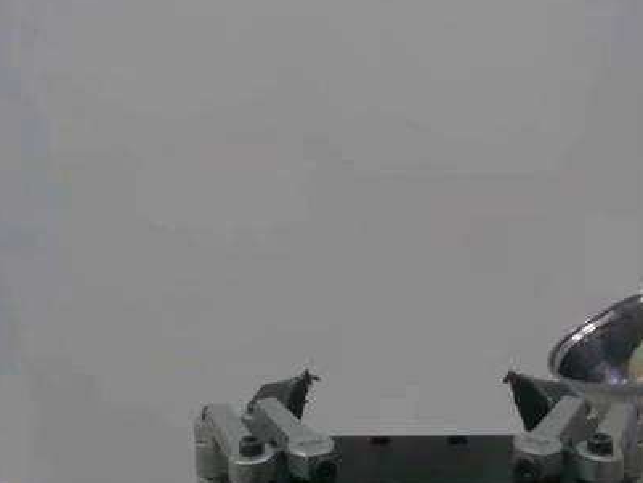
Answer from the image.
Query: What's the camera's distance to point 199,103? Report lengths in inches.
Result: 27.9 inches
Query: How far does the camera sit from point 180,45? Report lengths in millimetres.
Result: 711 millimetres
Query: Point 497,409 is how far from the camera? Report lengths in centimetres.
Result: 69.0 centimetres
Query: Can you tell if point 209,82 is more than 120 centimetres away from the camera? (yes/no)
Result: no
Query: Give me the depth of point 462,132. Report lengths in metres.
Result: 0.709 metres
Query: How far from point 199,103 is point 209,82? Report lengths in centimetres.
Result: 3.0 centimetres
